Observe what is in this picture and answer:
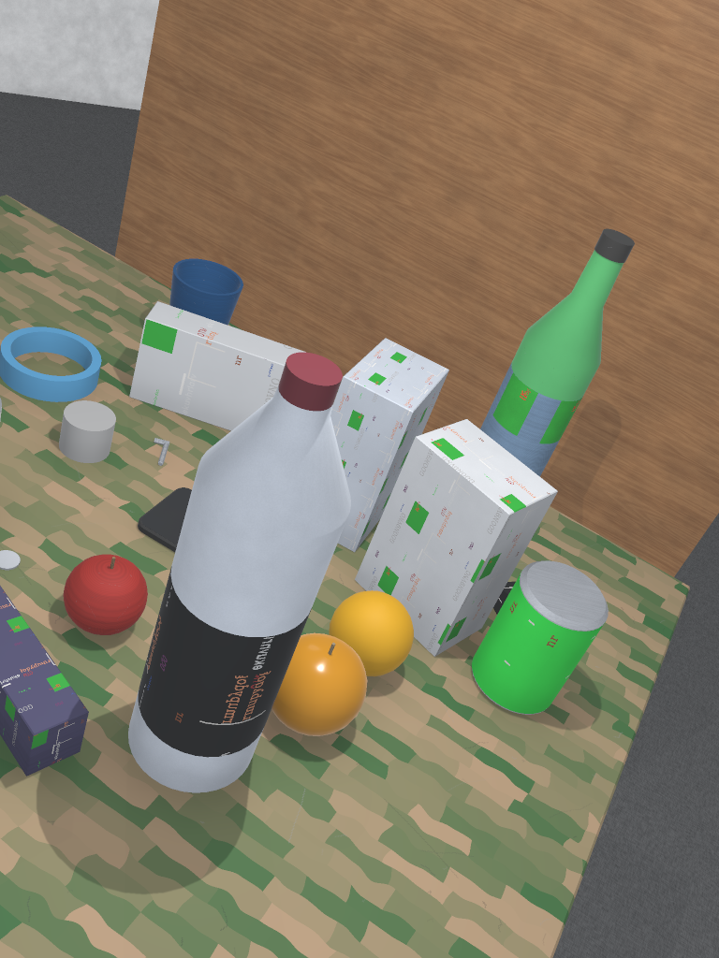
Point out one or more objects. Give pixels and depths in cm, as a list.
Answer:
- bottle (556, 362): 88.5 cm

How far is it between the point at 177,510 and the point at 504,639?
0.984 feet

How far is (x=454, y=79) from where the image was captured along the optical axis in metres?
1.16

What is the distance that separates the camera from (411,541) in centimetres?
79.1

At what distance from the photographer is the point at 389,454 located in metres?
0.81

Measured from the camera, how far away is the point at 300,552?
517 millimetres

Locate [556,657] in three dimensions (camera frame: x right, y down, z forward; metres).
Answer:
(0.151, 0.137, 0.741)

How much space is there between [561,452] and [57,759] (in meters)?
0.85

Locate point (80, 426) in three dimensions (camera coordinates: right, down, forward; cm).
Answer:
(-24.3, -4.6, 84.3)

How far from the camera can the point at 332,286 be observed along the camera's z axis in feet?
4.44

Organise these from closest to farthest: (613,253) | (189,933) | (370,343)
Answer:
(189,933), (613,253), (370,343)

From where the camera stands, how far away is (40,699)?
607 millimetres

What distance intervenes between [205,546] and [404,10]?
873 mm

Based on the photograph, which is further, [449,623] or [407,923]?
[449,623]

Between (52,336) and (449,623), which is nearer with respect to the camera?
(449,623)

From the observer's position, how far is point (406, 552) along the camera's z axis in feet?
2.62

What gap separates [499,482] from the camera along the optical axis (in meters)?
0.74

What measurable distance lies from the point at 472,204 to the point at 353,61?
0.23 meters
